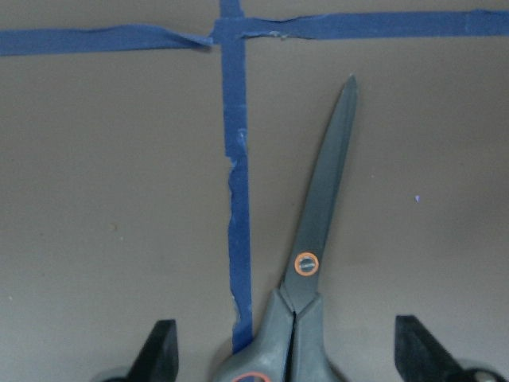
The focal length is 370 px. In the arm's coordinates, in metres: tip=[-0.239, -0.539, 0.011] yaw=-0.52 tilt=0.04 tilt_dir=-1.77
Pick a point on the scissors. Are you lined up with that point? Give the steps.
Scissors: pixel (287, 352)
Where the gripper would land: (282, 318)
Offset right in the picture ≈ 0.002 m
Offset up in the picture ≈ -0.017 m
Picture right, in the arm's axes = (cos(yaw), sin(yaw)) = (cos(-0.52), sin(-0.52)) = (0.868, -0.497)
Picture up, in the arm's axes = (-sin(yaw), cos(yaw)) = (0.497, 0.868)
Move = offset right * picture right + offset up * picture up = 0.002 * (0.868, -0.497) + (-0.017) * (0.497, 0.868) = (-0.007, -0.016) m
Goal = tip + move = (-0.239, -0.539) + (-0.007, -0.016) = (-0.246, -0.555) m
Distance to move = sqrt((-0.007)^2 + (-0.016)^2) = 0.017 m
Lined up (within 0.02 m)? 0.017 < 0.02, so yes
